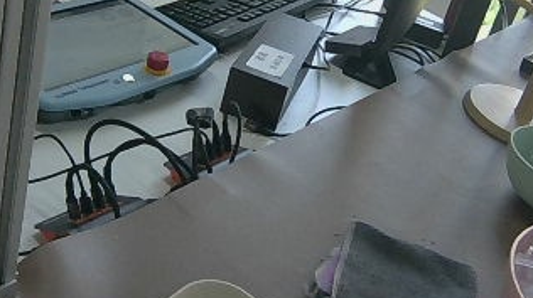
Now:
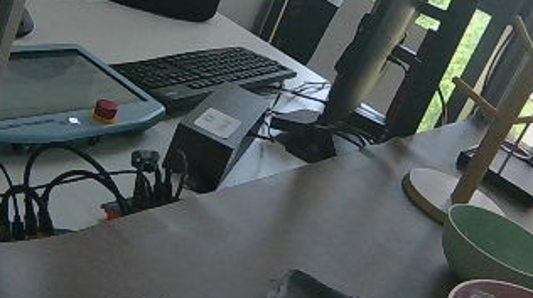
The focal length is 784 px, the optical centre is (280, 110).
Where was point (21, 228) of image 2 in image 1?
[89, 203]
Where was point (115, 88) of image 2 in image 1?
[165, 34]
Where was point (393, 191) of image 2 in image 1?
[454, 114]
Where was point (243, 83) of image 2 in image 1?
[294, 7]
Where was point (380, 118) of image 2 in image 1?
[438, 24]
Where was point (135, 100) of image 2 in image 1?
[186, 44]
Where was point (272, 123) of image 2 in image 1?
[327, 47]
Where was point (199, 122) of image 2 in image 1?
[252, 62]
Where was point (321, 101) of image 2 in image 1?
[375, 14]
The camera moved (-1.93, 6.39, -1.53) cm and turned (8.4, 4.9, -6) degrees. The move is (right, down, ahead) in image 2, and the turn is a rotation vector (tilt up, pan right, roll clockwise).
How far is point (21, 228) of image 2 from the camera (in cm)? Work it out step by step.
In image 1: (89, 203)
Lens distortion: small
With the camera's turn undone = (89, 203) rotated by (-8.4, -4.9, 6) degrees = (-6, 301)
Shift in y = 301 - 228 = 73 px
Pixels from centre = 301 - 110 = 191 px
Depth = (focal length × move down - pixels from centre × move ahead) / shift = (784 × 6.39 - 191 × (-1.53)) / 73 = (5009.76 - (-292.23)) / 73 = 5301.99 / 73 = 72.6 cm
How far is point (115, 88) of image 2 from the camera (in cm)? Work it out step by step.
In image 1: (165, 34)
Lens distortion: small
With the camera's turn undone = (165, 34) rotated by (-8.4, -4.9, 6) degrees = (99, 133)
Shift in y = 133 - 88 = 45 px
Pixels from centre = 133 - 110 = 23 px
Depth = (focal length × move down - pixels from centre × move ahead) / shift = (784 × 6.39 - 23 × (-1.53)) / 45 = (5009.76 - (-35.19)) / 45 = 5044.95 / 45 = 112.1 cm
